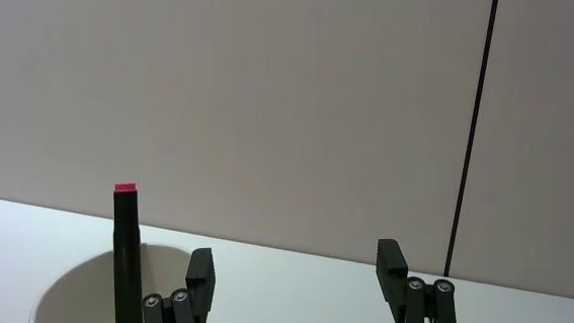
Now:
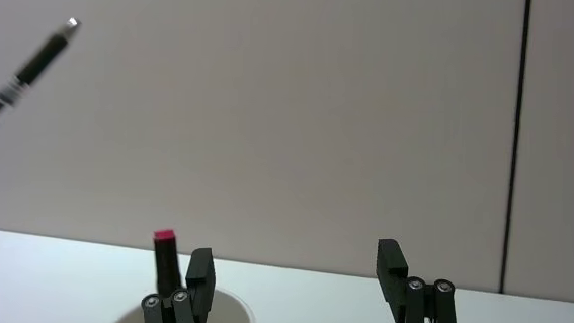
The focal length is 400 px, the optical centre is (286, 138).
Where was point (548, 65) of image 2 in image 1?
[509, 60]
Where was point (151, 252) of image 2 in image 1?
[109, 220]
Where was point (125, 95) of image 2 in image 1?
[94, 56]
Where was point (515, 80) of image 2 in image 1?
[479, 72]
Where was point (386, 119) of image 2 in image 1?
[355, 101]
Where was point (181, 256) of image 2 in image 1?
[140, 226]
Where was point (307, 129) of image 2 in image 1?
[278, 104]
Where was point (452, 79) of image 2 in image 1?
[421, 66]
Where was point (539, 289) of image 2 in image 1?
[482, 273]
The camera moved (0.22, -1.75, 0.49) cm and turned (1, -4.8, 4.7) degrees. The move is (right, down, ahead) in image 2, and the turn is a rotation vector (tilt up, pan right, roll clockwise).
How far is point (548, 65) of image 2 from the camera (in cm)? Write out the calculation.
Same point in image 1: (509, 60)
Lens distortion: small
With the camera's turn undone = (509, 60) rotated by (-1, 4.8, -4.7) degrees = (547, 43)
Shift in y = 43 − 65 = -22 px
Pixels from centre = 43 − 138 = -95 px
Depth = (focal length × move down − pixels from centre × move ahead) / shift = (400 × (-1.75) − (-95) × 0.49) / (-22) = (-700 − (-46.55)) / (-22) = -653.45 / (-22) = 29.7 cm
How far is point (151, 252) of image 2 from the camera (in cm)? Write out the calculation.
Same point in image 1: (109, 220)
Lens distortion: small
With the camera's turn undone = (109, 220) rotated by (-1, 4.8, -4.7) degrees = (154, 237)
Shift in y = 237 − 252 = -15 px
Pixels from centre = 237 − 138 = 99 px
Depth = (focal length × move down − pixels from centre × move ahead) / shift = (400 × (-1.75) − 99 × 0.49) / (-15) = (-700 − 48.51) / (-15) = -748.51 / (-15) = 49.9 cm
